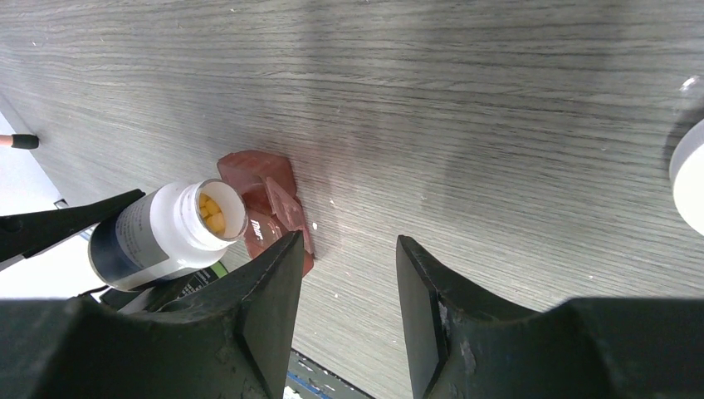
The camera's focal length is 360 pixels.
Is the bottle at pixel <172, 233> small enough across to fit a 10 cm opening?
Answer:
yes
Could you tell me how long the bottle at pixel <172, 233> is in the real world?
Answer:
9.3 cm
what's the real distance the bottle at pixel <172, 233> to the white cap at pixel <687, 155>
Answer:
19.4 cm
Work out whether the white cap or the bottle at pixel <172, 233> is the more distant one.
Answer:
the bottle
